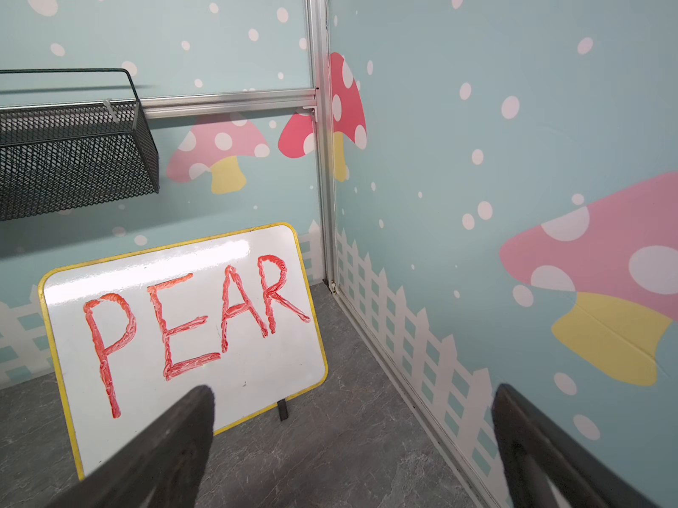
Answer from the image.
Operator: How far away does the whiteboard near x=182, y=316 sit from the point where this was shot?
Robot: The distance from the camera to the whiteboard near x=182, y=316 is 17.9in.
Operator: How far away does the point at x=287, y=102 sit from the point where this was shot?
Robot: The distance from the camera to the point at x=287, y=102 is 23.0in.
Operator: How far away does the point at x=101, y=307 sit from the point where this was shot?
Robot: The distance from the camera to the point at x=101, y=307 is 16.5in.
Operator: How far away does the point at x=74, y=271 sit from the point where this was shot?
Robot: The distance from the camera to the point at x=74, y=271 is 16.2in.
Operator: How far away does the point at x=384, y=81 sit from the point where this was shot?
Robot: The distance from the camera to the point at x=384, y=81 is 16.6in.
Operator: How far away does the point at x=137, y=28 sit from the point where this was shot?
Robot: The distance from the camera to the point at x=137, y=28 is 18.3in.
